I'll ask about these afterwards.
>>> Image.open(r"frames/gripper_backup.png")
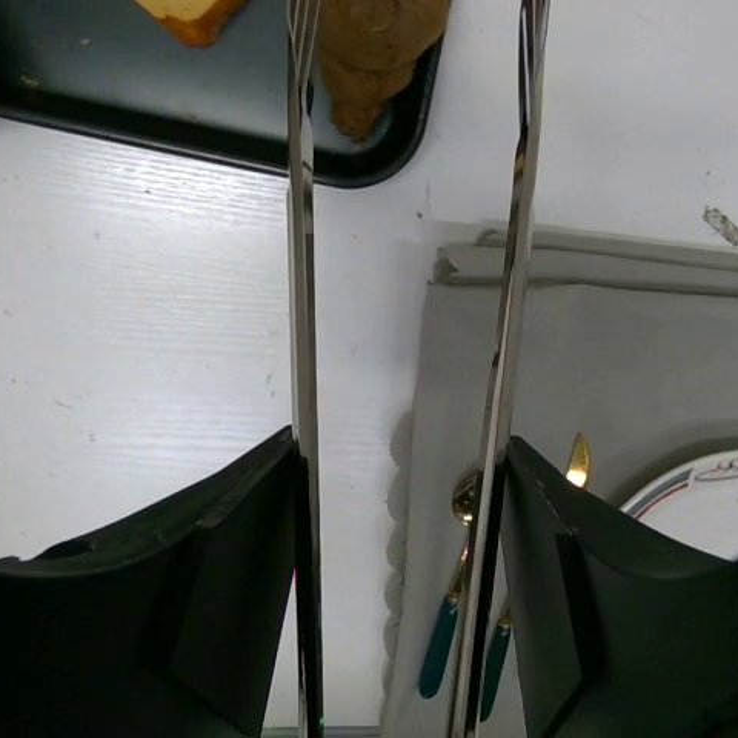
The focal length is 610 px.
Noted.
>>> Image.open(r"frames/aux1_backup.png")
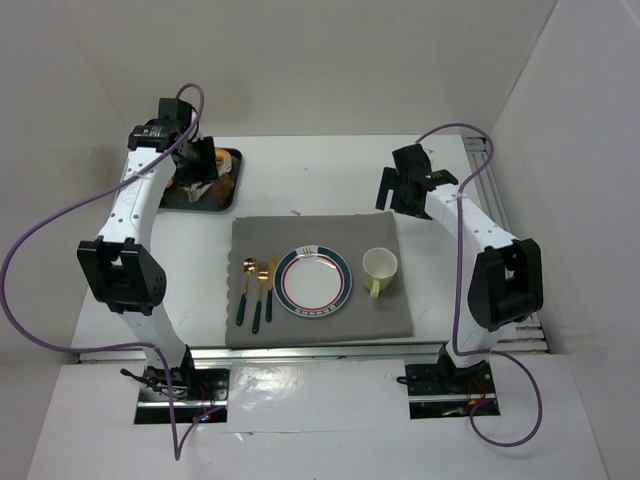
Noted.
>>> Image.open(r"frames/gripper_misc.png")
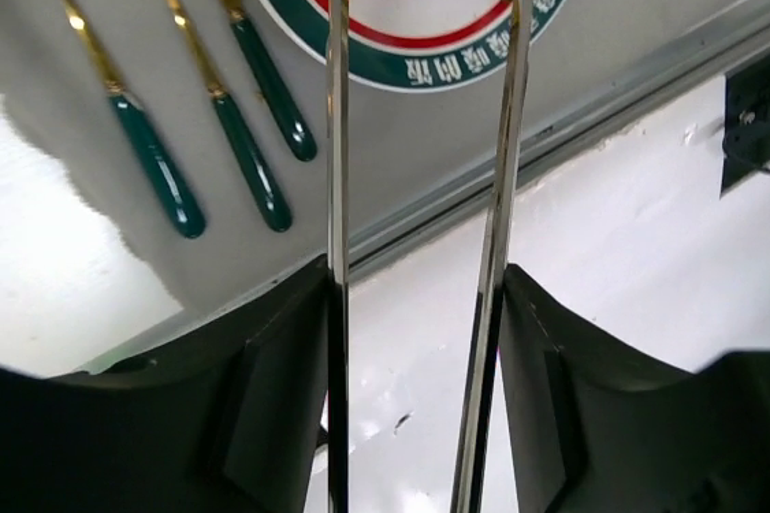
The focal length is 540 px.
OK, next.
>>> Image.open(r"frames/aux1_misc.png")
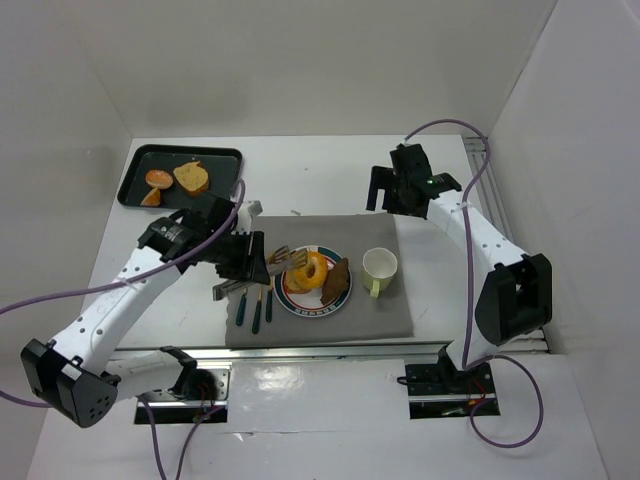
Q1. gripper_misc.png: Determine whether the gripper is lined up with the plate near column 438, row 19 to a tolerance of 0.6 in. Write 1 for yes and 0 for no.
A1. 0

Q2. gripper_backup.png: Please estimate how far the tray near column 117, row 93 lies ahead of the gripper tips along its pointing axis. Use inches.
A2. 8.2 in

